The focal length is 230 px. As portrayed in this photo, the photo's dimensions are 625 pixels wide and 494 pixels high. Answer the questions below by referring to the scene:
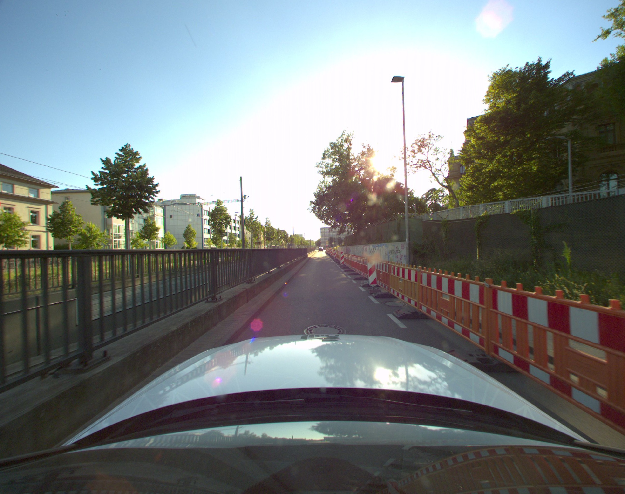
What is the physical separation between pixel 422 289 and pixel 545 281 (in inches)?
122

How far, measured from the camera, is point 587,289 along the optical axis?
4.68m

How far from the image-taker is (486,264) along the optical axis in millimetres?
7481

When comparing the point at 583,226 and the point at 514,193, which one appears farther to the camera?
the point at 514,193

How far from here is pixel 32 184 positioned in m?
34.1

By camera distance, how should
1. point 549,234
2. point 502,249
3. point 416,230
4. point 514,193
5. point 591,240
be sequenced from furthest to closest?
point 514,193 > point 416,230 > point 502,249 > point 549,234 > point 591,240

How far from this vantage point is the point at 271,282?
357 inches

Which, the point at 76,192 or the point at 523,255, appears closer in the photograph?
the point at 523,255

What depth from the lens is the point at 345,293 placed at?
8000mm

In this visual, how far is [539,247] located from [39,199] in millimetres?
55966

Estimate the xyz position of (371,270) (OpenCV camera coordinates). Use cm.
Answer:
(196, 87, 833)

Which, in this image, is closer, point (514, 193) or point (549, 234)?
point (549, 234)

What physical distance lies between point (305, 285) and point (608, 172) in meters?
39.0

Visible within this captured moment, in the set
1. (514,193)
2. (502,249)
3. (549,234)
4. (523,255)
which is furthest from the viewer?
(514,193)

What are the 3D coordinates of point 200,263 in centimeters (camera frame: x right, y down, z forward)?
(-204, 31, 409)

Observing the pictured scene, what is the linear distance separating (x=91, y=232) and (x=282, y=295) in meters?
45.4

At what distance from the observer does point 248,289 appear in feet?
20.2

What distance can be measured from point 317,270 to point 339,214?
84.9ft

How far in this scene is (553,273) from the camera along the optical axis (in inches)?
208

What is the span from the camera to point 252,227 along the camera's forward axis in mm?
30389

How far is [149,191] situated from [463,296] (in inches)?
506

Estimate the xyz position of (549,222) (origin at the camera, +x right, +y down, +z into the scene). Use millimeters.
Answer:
(6351, -637, 6389)

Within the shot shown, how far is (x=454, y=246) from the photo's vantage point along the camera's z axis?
1101 cm
